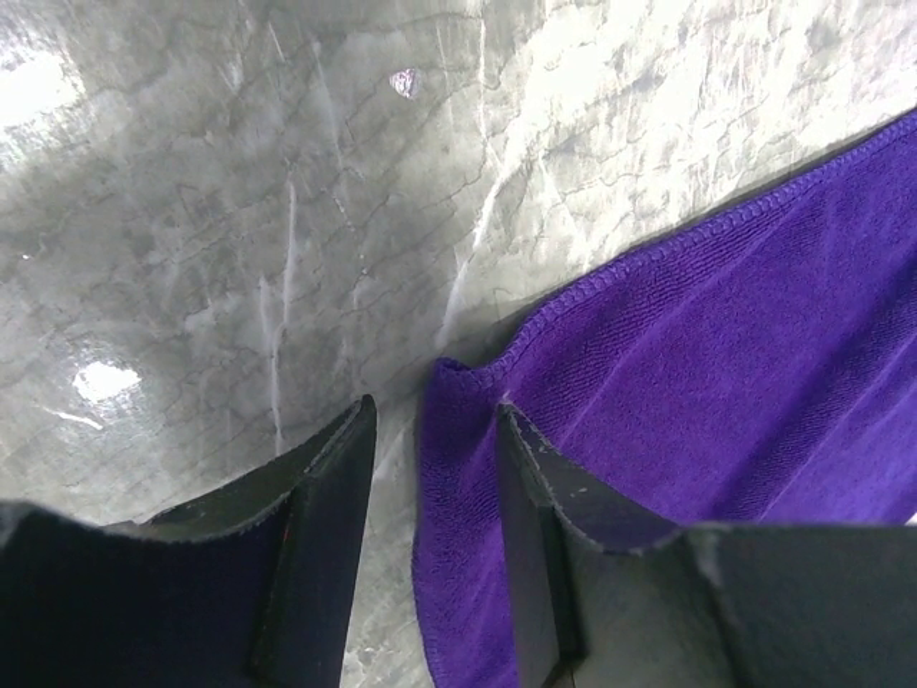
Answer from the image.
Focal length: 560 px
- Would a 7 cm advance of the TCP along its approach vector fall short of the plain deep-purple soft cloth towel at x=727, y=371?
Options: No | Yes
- No
